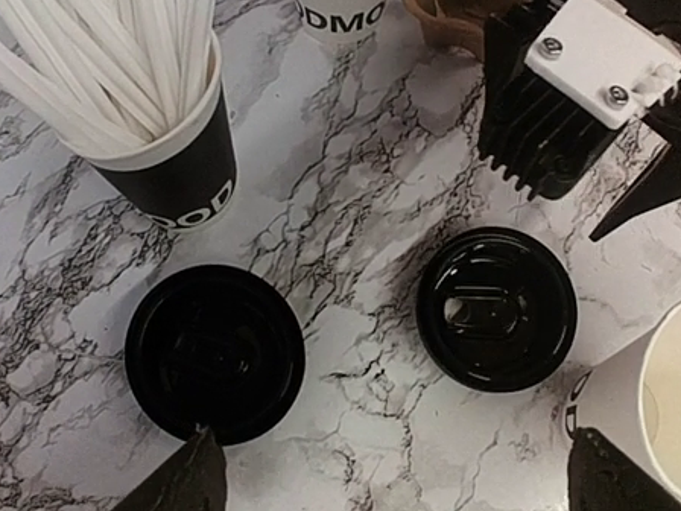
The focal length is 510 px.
If you swept your gaze across the photo from one side edge to the other, which edge, right or left, should you start from to reach the marble as early as possible?
Left.
If this photo were printed and then turned round through a half circle, which side would the marble be on, right or left?
Right.
